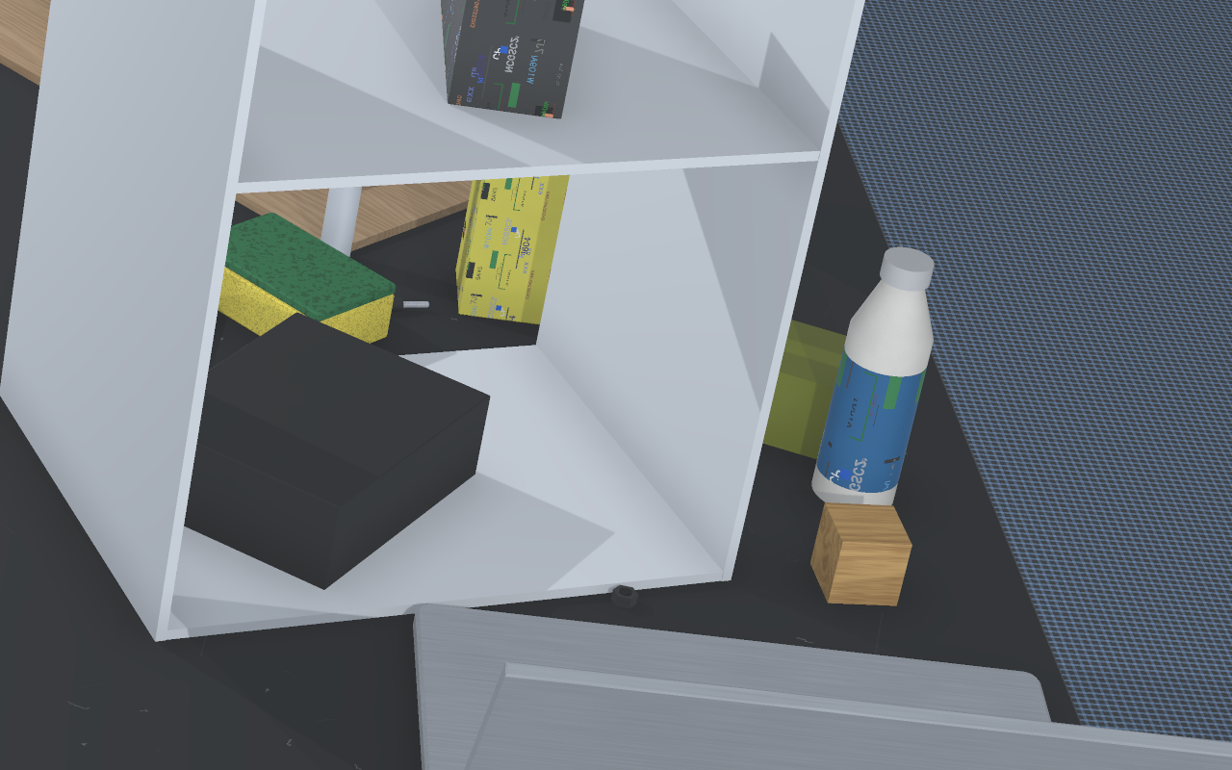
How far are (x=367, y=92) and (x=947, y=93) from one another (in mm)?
3046

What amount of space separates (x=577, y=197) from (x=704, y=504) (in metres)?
0.229

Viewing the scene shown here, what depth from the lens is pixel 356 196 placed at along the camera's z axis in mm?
2745

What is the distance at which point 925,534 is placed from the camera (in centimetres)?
260.8

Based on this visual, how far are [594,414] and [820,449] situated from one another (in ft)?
0.461

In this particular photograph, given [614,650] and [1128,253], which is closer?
[614,650]

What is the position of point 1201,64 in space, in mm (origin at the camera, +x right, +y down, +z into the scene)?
(747, -410, 5555)

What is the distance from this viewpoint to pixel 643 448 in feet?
8.507

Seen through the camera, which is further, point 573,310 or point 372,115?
point 573,310

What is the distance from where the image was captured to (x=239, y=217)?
2.798 meters

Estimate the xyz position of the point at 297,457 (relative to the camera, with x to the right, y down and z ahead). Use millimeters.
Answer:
(-178, 41, 2432)

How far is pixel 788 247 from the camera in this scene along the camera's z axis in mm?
2421

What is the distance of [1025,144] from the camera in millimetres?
5247

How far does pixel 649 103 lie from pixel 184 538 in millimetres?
358

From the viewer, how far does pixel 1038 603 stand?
432.1cm

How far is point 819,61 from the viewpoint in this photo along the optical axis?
2377mm

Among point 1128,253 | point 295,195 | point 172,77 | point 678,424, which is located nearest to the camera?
point 172,77
